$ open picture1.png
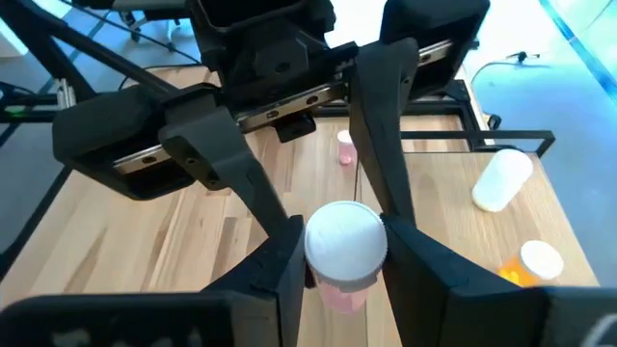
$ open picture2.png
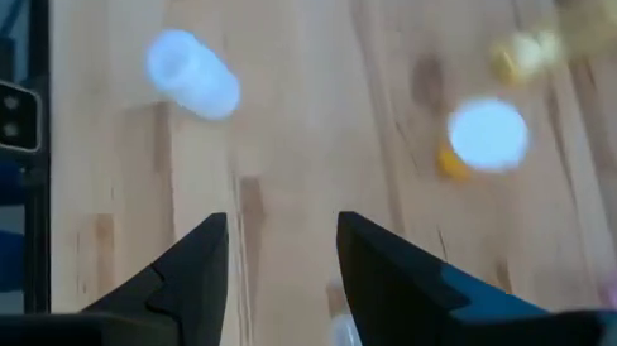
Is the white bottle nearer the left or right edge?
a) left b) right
a
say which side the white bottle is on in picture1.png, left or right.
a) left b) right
b
